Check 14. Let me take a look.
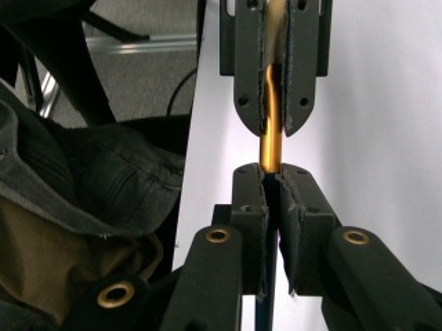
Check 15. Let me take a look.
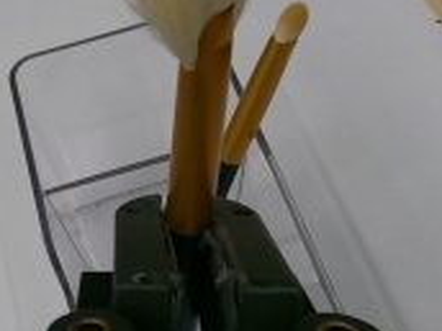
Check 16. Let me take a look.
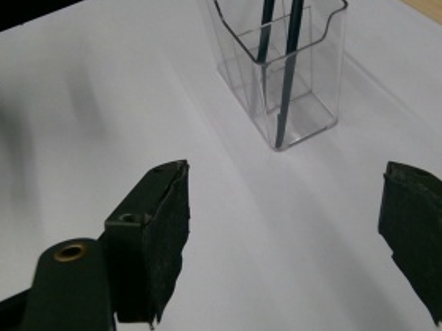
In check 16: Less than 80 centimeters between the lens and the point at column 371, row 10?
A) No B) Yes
B) Yes
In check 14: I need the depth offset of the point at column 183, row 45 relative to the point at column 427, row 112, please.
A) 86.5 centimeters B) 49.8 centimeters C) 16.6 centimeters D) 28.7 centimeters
A) 86.5 centimeters
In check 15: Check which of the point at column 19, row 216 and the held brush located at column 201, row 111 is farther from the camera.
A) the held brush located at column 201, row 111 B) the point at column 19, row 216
B) the point at column 19, row 216
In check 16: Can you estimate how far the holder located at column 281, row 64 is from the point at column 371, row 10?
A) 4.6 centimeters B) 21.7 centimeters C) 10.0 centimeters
B) 21.7 centimeters
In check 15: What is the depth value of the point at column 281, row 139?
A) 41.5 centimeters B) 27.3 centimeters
B) 27.3 centimeters
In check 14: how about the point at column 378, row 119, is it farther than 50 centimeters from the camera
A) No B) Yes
A) No
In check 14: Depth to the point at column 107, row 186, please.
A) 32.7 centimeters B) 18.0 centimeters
A) 32.7 centimeters
